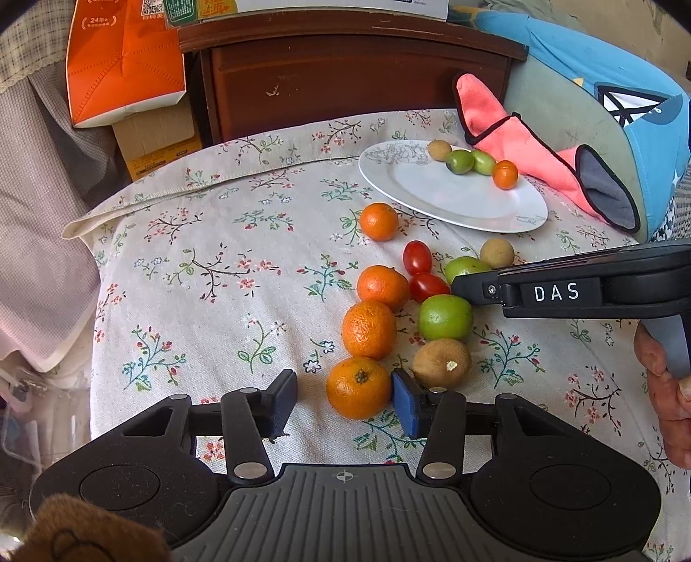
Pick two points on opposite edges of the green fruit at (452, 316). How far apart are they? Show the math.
Actual size ≈ 3.1 cm
Edges: (418, 318), (473, 316)
Size in pixels = sqrt((473 - 418)^2 + (318 - 316)^2) = 55 px
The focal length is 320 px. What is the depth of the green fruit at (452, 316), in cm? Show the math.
Distance = focal length * actual size / size in pixels = 320 * 3.1 / 55 = 18.0 cm
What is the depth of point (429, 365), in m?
0.153
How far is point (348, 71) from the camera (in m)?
0.312
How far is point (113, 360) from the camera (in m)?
0.170
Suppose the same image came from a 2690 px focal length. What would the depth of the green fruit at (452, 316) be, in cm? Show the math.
Distance = focal length * actual size / size in pixels = 2690 * 3.1 / 55 = 151.6 cm
